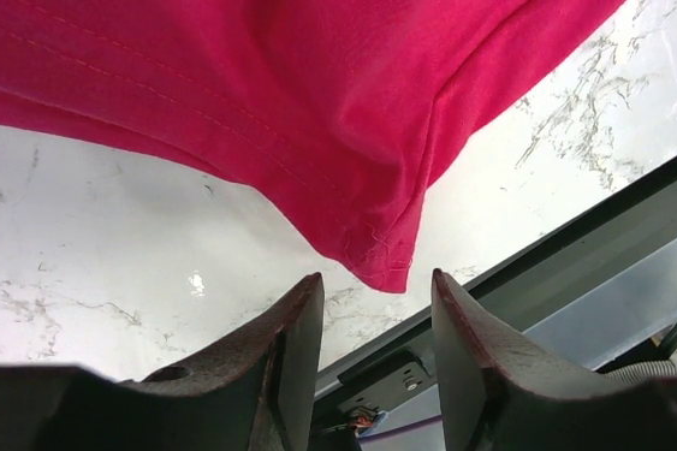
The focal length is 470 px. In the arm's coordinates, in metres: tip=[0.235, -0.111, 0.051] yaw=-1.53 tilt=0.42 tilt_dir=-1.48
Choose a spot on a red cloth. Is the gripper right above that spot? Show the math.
Red cloth: pixel (320, 70)
Going straight down, the gripper lands at: (353, 243)
Error right in the picture ≈ -0.003 m
Error up in the picture ≈ 0.061 m
Picture right, in the arm's axes = (cos(yaw), sin(yaw)) = (cos(-1.53), sin(-1.53)) = (0.041, -0.999)
Picture up, in the arm's axes = (-sin(yaw), cos(yaw)) = (0.999, 0.041)
Move = error right × picture right + error up × picture up = -0.003 × (0.041, -0.999) + 0.061 × (0.999, 0.041) = (0.061, 0.005) m
Goal = tip + move = (0.235, -0.111) + (0.061, 0.005) = (0.296, -0.106) m
Length of the move = √(0.061² + 0.005²) = 0.061 m
Lined up (within 0.02 m)? 0.061 ≥ 0.02, so no
